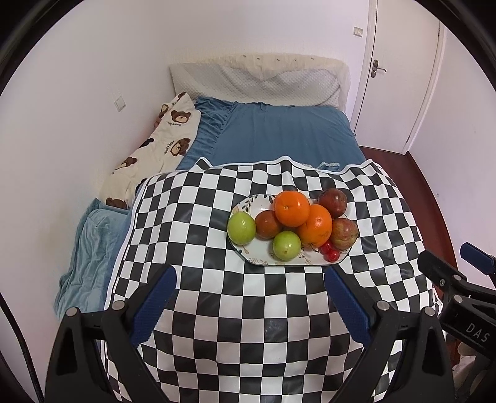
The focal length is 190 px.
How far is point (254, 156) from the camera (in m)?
1.065
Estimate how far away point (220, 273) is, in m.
0.326
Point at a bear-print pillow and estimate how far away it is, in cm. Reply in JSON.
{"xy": [162, 151], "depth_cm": 106.8}
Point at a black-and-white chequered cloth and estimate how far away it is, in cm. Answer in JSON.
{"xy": [243, 332], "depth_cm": 26.9}
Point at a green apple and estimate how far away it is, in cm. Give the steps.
Position in the image: (241, 228)
Opposite edges: (241, 211), (241, 245)
Apparent size = 245 - 211 = 34 px
Physical size: about 6.0 cm
Distance = focal length * physical size / apparent size = 190 * 6.0 / 34 = 33.5 cm
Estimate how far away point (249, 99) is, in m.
1.462
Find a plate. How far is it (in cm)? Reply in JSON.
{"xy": [259, 252], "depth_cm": 36.9}
